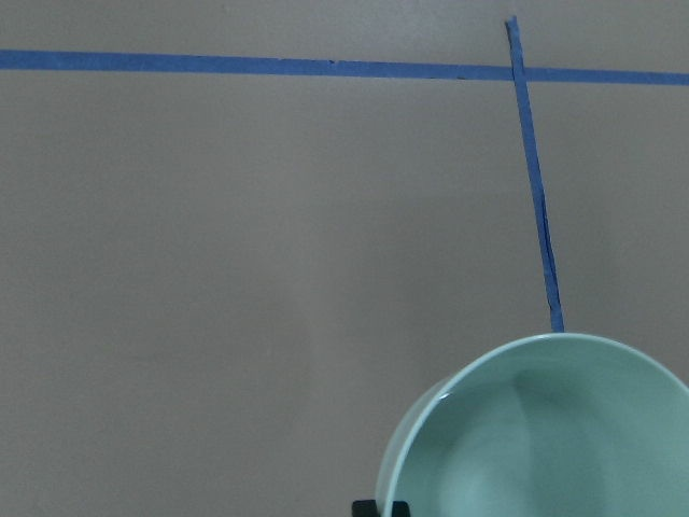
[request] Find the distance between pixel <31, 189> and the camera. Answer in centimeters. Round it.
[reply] Depth: 24cm.
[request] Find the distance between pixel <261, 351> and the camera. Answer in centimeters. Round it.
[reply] Depth: 27cm.
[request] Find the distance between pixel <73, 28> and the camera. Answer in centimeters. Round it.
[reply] Depth: 25cm.
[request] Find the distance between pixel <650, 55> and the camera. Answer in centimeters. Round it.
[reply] Depth: 38cm.
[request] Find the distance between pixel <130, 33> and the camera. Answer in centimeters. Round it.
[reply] Depth: 26cm.
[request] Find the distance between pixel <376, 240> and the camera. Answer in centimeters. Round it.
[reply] Depth: 30cm.
